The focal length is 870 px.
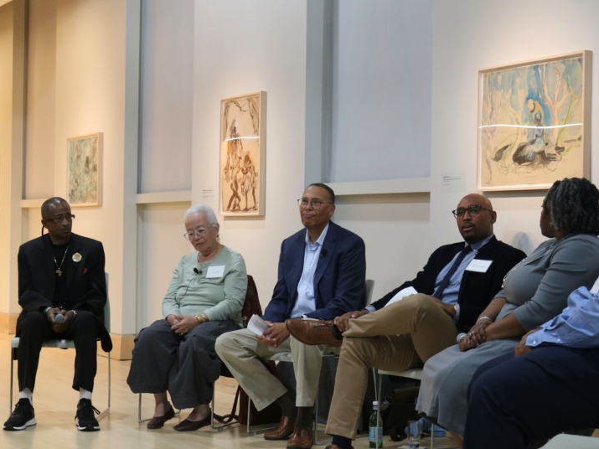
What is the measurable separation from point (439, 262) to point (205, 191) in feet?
10.1

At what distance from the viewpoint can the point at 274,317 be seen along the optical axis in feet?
17.8

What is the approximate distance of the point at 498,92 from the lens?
4910 mm

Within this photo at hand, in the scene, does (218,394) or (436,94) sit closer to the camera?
(436,94)

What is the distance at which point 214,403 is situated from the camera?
246 inches

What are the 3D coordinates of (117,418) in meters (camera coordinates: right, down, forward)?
(-1.18, 1.26, 5.71)

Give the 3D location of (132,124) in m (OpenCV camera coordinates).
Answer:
(-1.65, -0.99, 8.76)

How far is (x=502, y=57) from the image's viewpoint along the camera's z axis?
493 centimetres

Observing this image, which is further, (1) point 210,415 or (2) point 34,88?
(2) point 34,88

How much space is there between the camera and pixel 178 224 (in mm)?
8267

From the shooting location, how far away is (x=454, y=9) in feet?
17.2

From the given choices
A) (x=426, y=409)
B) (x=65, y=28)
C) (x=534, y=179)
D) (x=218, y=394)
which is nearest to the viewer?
(x=426, y=409)

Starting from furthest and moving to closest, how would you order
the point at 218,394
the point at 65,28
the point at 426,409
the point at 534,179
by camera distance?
the point at 65,28 → the point at 218,394 → the point at 534,179 → the point at 426,409

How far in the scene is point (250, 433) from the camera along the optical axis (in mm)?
5283

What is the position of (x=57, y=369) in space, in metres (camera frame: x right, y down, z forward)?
(-2.19, 1.31, 7.99)

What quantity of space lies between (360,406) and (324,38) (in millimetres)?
3170

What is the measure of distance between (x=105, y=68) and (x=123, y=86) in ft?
1.65

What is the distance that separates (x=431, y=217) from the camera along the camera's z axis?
5328mm

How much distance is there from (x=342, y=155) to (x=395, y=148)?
0.55 metres

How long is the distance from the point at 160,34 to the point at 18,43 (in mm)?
3235

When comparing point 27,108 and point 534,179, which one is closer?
point 534,179

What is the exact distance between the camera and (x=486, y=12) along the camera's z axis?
505cm

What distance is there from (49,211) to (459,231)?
2667 millimetres
